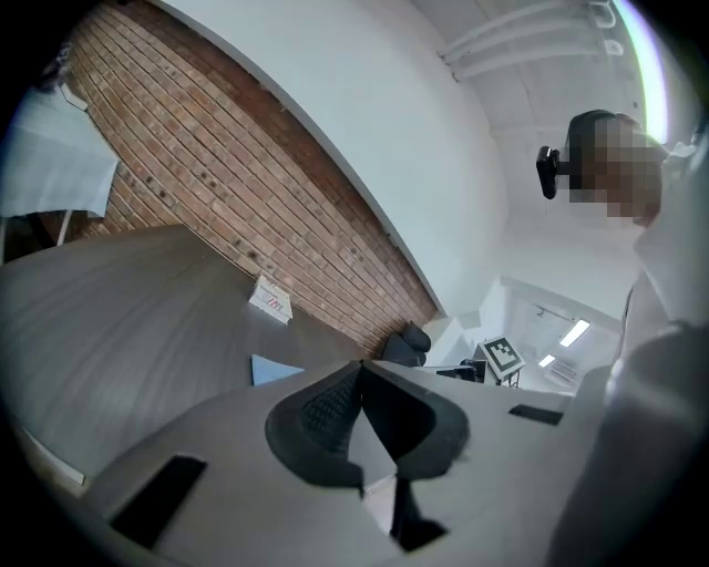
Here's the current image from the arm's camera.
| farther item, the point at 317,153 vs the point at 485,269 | point at 485,269 |
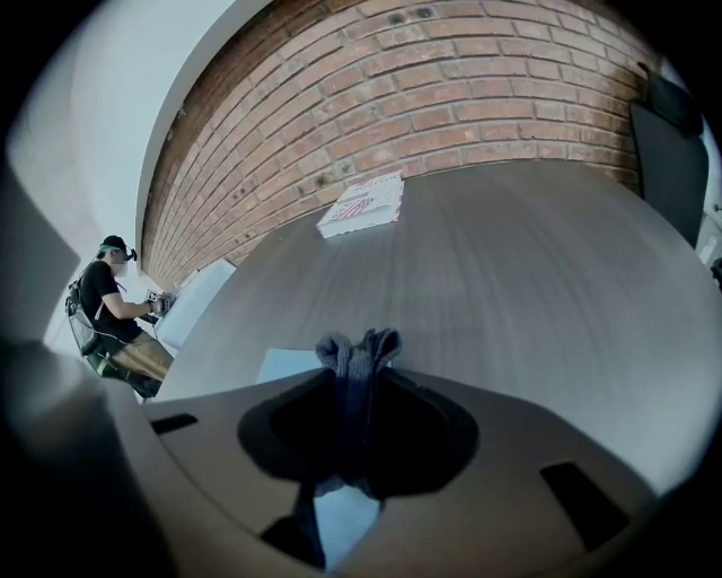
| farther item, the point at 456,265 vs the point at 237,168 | point at 237,168 |
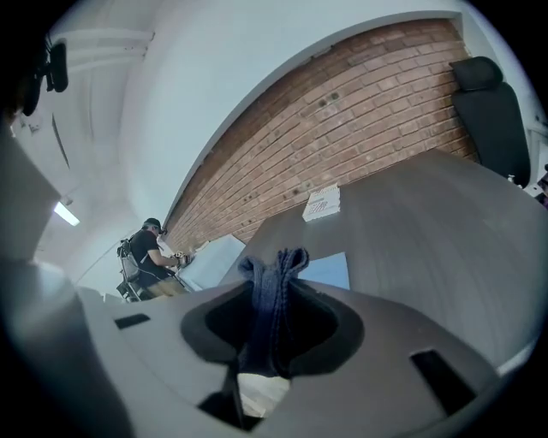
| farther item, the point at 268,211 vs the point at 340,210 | point at 268,211 |
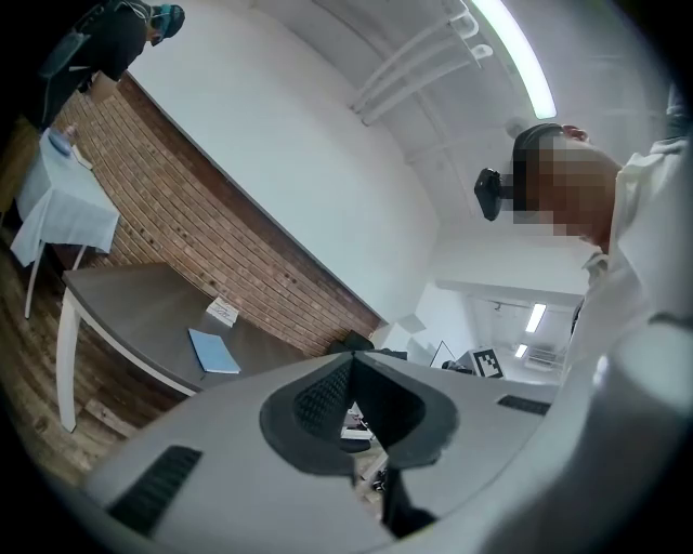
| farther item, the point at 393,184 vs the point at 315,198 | point at 393,184 |
